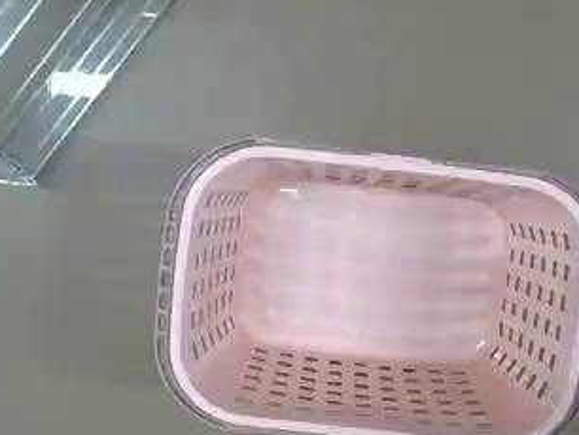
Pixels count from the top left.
(1) Depth estimate for the point at (182,241), please. [meters]
Solution: 0.493 meters
(2) I want to know how far the point at (318,207) is from the point at (182,241). [meters]
Solution: 0.191 meters
(3) If you stretched a string from the point at (2,110) straight to the point at (379,188), how long would it be in meters?
Solution: 0.336 meters
(4) Range to the point at (426,386) in meters?
Solution: 0.600 meters
(5) distance camera the point at (318,207)
[meters]
Solution: 0.656 meters
(6) I want to know how far the point at (379,188) is from the camera. [meters]
Solution: 0.649 meters
